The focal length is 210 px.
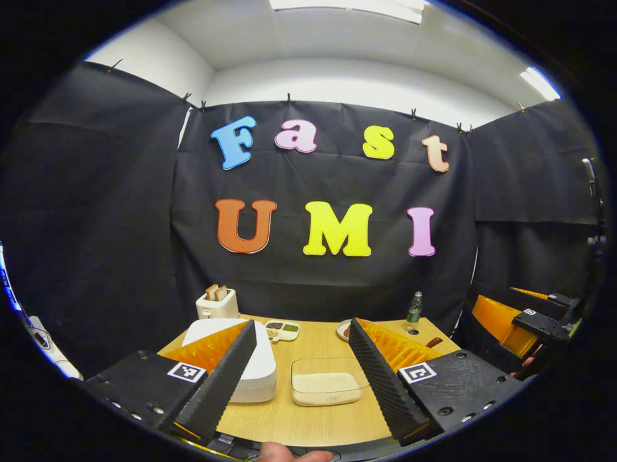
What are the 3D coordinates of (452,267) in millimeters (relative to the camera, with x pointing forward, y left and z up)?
(848, -741, -209)

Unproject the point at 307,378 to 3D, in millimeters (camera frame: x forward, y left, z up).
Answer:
(440, 4, -476)

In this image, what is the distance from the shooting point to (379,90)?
98.2 centimetres

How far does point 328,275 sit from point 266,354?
59.1cm

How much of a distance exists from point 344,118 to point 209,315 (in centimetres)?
120.1

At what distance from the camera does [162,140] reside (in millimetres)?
728

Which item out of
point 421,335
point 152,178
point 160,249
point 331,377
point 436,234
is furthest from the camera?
point 436,234

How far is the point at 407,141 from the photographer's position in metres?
0.913

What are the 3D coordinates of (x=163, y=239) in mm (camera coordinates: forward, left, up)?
(813, 702, -45)

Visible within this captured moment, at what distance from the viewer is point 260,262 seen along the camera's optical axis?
94.3 centimetres

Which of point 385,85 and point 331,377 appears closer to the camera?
point 331,377

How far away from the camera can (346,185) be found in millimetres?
947

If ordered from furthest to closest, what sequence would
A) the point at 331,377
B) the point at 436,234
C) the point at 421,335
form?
the point at 436,234, the point at 421,335, the point at 331,377

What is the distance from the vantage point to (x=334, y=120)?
3.040ft

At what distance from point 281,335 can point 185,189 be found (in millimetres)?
897

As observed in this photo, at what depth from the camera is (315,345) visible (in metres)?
0.641

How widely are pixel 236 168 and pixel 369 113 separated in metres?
0.795

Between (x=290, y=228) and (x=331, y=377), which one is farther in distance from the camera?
(x=290, y=228)

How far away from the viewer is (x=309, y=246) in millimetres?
958

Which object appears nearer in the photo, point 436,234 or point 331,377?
point 331,377

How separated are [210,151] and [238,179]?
26.5 centimetres

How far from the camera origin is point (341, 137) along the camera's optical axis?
93.0 cm

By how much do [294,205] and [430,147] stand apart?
2.711 feet
